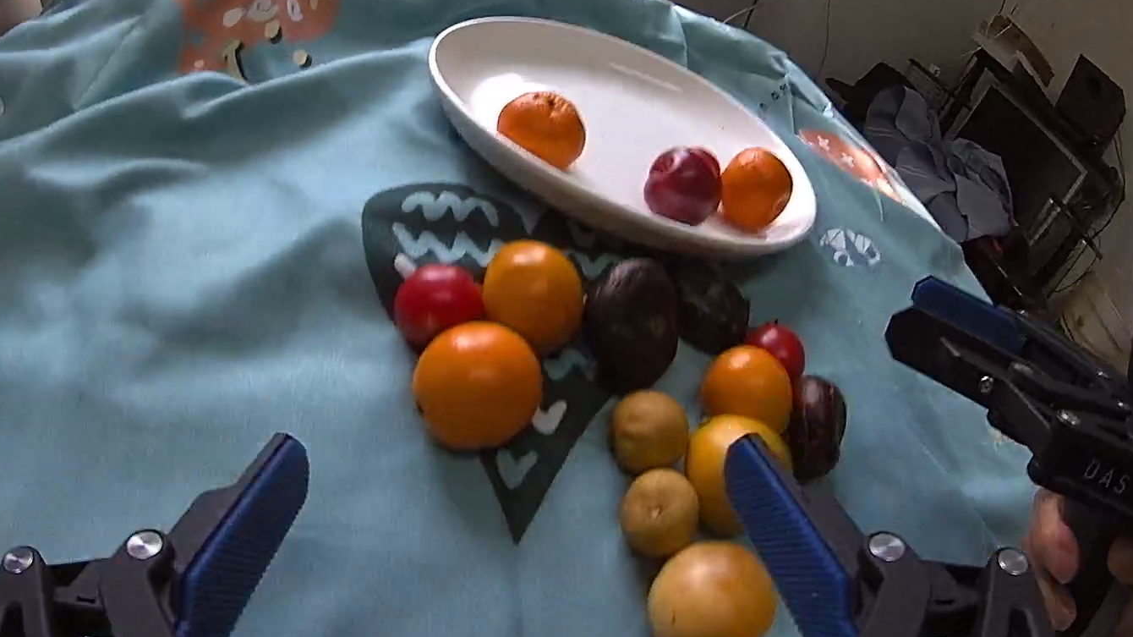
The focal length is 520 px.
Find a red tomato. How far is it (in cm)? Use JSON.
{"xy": [436, 296], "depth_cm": 16.8}
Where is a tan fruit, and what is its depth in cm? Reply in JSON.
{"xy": [657, 513], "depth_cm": 13.7}
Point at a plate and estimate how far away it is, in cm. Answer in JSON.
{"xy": [643, 105], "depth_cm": 36.6}
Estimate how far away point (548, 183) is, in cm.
21.4
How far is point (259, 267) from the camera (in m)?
0.168
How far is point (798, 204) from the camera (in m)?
0.283
